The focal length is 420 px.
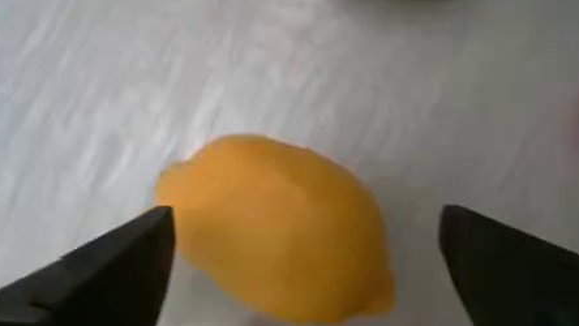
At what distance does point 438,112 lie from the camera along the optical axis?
17.1 cm

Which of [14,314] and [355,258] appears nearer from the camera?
[14,314]

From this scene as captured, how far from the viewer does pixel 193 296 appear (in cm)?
16.4

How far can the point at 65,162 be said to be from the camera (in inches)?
6.67

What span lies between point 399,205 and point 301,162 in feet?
0.207

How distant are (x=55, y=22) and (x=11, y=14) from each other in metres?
0.021

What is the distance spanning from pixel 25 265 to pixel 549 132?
21.6 cm

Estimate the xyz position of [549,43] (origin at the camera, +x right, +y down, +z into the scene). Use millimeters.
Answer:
(105, -48, 174)

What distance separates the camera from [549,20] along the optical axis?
0.175 m

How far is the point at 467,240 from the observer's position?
9.6 cm

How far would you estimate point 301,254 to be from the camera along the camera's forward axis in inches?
4.38

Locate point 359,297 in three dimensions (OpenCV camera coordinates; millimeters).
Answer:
(20, 38, 122)

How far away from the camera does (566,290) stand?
69 mm

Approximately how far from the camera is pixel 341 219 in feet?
0.376

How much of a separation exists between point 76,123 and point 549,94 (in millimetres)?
193

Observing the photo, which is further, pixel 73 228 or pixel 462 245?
pixel 73 228
